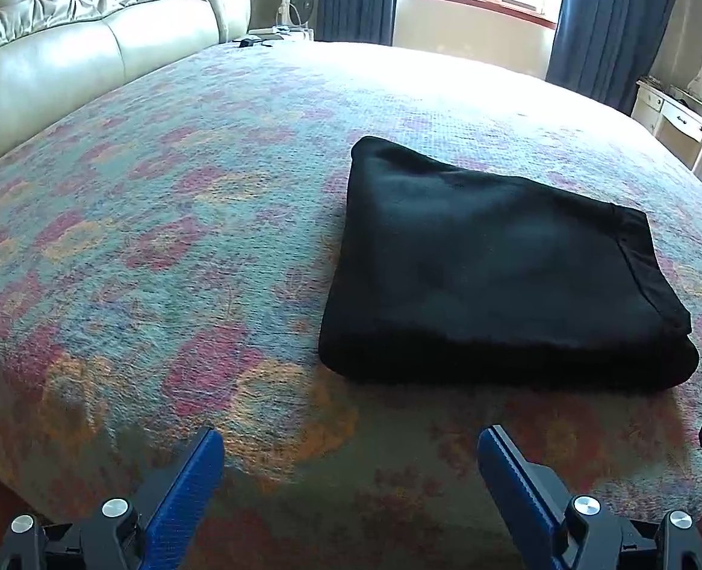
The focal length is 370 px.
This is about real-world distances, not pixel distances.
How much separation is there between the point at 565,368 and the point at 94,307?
360mm

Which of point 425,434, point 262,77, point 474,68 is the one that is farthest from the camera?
point 474,68

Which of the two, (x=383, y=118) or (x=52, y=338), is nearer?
(x=52, y=338)

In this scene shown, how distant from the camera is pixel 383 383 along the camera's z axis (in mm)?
221

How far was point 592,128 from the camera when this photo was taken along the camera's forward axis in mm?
817

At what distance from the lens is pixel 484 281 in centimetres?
23.0

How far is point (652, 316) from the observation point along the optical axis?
0.217 m

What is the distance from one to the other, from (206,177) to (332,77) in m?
0.567

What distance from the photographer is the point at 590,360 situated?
20.2 cm

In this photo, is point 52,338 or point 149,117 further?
point 149,117

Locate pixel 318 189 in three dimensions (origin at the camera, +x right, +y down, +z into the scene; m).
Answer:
(-0.036, -0.106, 0.400)

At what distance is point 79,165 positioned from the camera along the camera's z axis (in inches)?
18.10

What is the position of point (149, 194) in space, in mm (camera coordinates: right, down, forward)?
(-242, -116, 393)

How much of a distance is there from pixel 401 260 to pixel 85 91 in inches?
41.37

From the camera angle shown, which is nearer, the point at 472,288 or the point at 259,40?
the point at 472,288

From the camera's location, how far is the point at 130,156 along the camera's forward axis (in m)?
0.474

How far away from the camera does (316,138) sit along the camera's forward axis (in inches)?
20.09

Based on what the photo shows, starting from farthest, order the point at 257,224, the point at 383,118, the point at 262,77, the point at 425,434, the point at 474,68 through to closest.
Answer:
the point at 474,68 → the point at 262,77 → the point at 383,118 → the point at 257,224 → the point at 425,434

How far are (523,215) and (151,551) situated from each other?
325mm

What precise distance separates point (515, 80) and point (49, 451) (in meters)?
1.484

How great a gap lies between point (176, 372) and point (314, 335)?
0.096 meters

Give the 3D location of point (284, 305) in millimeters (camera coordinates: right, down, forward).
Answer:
(-48, 14, 266)

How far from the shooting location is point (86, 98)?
0.734 metres
